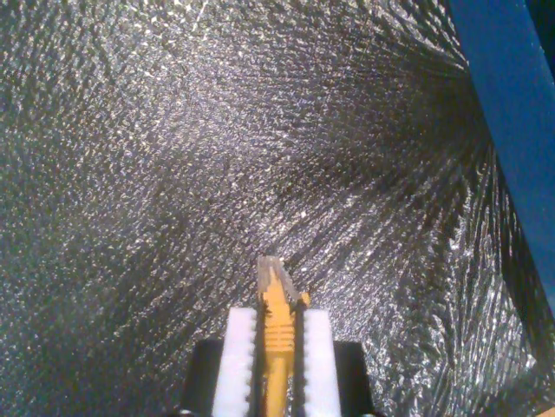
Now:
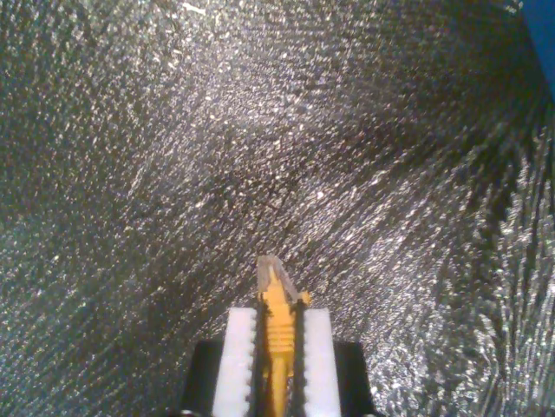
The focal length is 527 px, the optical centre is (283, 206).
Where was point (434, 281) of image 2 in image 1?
[396, 287]
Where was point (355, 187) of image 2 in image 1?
[332, 208]
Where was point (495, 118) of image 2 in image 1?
[446, 155]
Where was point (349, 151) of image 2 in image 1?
[327, 179]
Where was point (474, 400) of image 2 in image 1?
[428, 386]
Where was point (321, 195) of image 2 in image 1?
[304, 214]
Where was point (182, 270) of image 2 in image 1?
[185, 277]
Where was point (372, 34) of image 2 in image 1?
[348, 83]
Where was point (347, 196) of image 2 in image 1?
[326, 216]
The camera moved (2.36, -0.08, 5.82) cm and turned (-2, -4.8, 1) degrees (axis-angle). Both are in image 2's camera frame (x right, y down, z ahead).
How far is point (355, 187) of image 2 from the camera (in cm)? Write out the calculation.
In image 1: (332, 208)
Lens distortion: small
Without the rotation = (332, 208) rotated by (2, 4.8, -1) degrees = (377, 188)
Shift in x = 377 - 355 = 22 px
Pixels from centre = 377 - 283 = 94 px
Depth = (focal length · move right - pixels from centre · move ahead) / shift = (527 · 2.36 - 94 · 5.82) / 22 = (1243.72 - 547.08) / 22 = 696.64 / 22 = 31.7 cm
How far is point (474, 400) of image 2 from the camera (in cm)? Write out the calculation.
In image 1: (428, 386)
Lens distortion: small
Without the rotation = (428, 386) rotated by (2, 4.8, -1) degrees = (478, 367)
Shift in y = 367 - 400 = -33 px
Pixels from centre = 367 - 206 = 161 px
Depth = (focal length · move down - pixels from centre · move ahead) / shift = (527 · (-0.08) - 161 · 5.82) / (-33) = (-42.16 - 937.02) / (-33) = -979.18 / (-33) = 29.7 cm
